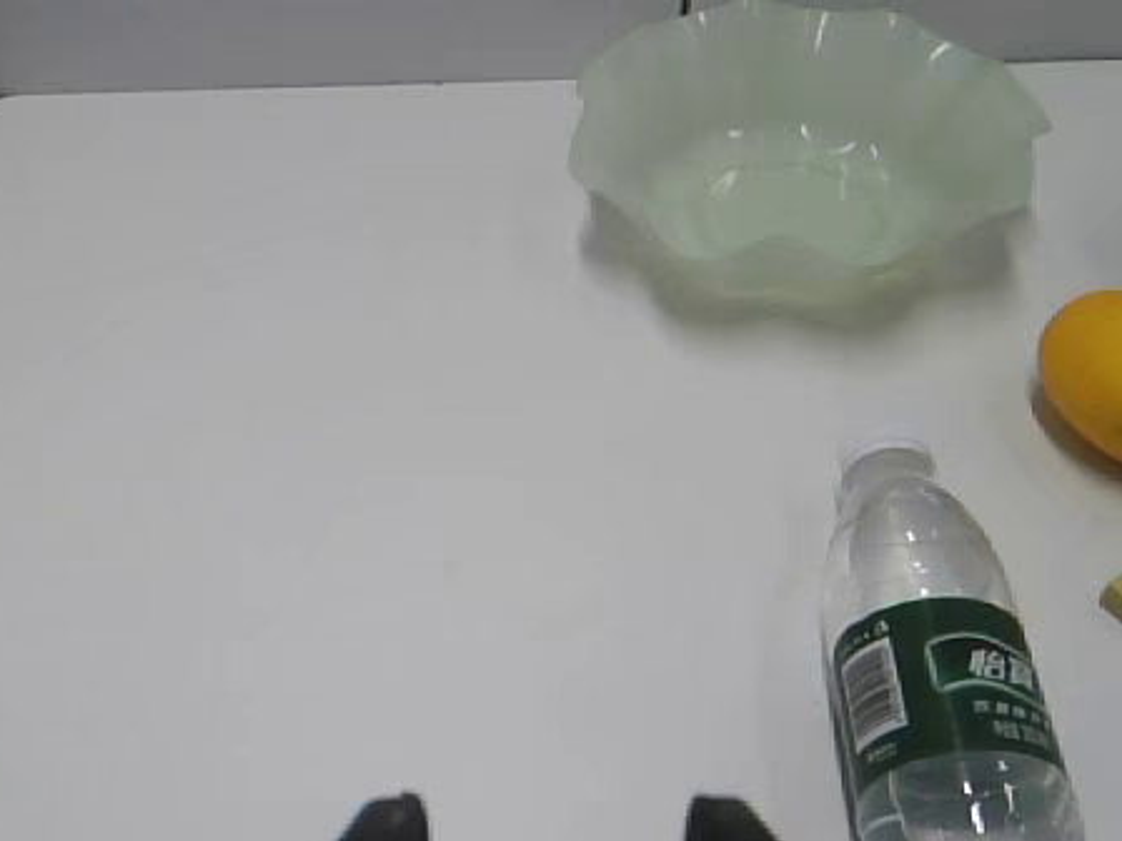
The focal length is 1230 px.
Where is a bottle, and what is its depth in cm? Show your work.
Location: (965, 819)
Edges: (832, 706), (1030, 660)
Span in pixels = √((1030 - 832)² + (706 - 660)²) = 203 px
Real span ≈ 5.8 cm
Depth = focal length × real span / span in pixels = 1230 × 5.8 / 203 = 35.1 cm
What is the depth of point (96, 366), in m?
0.541
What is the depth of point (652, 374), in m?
0.529
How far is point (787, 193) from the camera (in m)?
0.608
